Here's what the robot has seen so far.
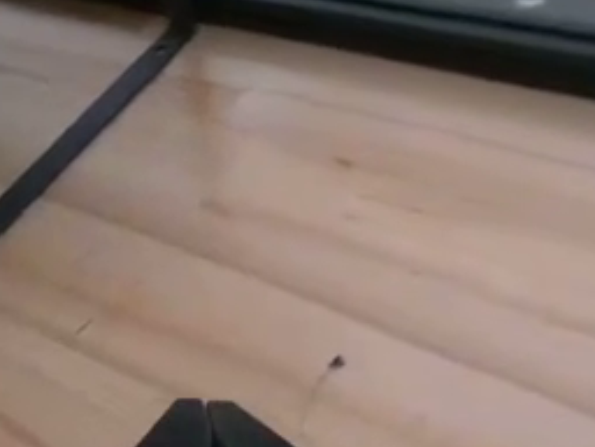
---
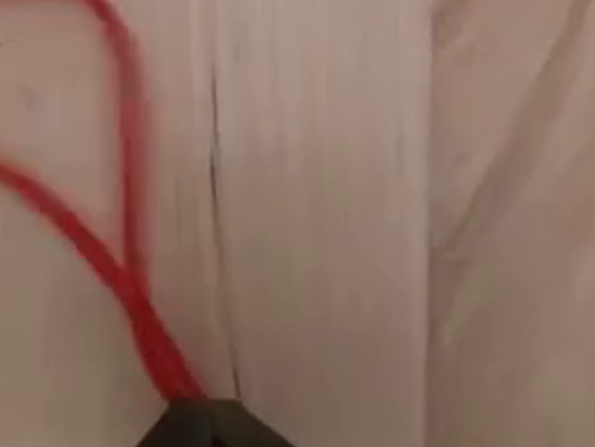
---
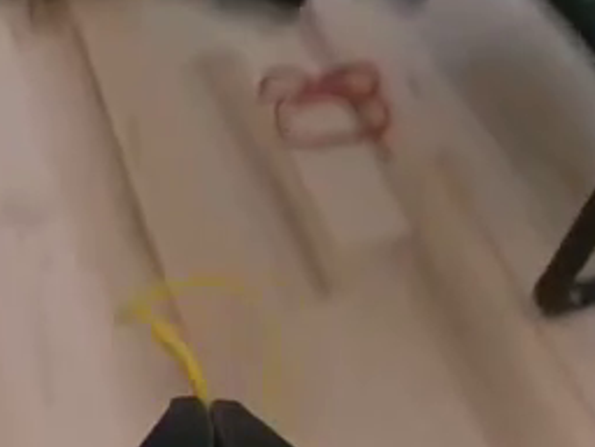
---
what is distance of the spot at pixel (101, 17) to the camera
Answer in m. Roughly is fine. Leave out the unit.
0.52

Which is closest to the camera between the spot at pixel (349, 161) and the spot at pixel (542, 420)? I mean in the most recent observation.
spot at pixel (542, 420)

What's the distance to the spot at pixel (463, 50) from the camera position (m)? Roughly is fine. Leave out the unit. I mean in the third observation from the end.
0.34

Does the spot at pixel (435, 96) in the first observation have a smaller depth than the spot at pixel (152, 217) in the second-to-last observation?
No.

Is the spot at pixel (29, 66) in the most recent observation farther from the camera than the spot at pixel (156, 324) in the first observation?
Yes.

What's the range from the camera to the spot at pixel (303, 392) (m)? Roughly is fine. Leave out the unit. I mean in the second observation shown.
0.10

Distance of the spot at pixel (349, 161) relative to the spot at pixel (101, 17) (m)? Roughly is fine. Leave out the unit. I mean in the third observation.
0.21

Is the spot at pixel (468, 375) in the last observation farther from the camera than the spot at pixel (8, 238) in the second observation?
Yes.

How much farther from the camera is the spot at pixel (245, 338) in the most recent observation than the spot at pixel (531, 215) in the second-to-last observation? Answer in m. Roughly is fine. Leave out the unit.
0.27

